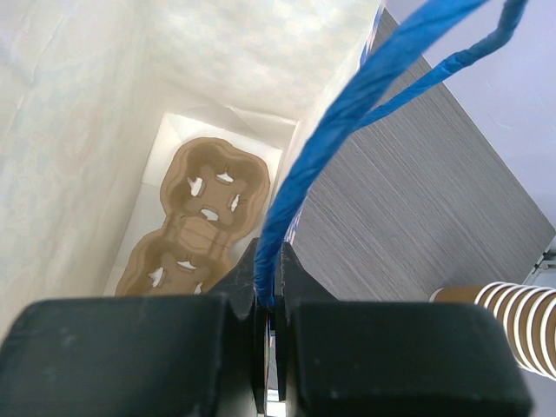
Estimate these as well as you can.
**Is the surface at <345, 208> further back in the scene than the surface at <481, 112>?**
no

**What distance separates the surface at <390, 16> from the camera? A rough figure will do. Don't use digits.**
fifty-three centimetres

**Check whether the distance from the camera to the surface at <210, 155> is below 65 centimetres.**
yes

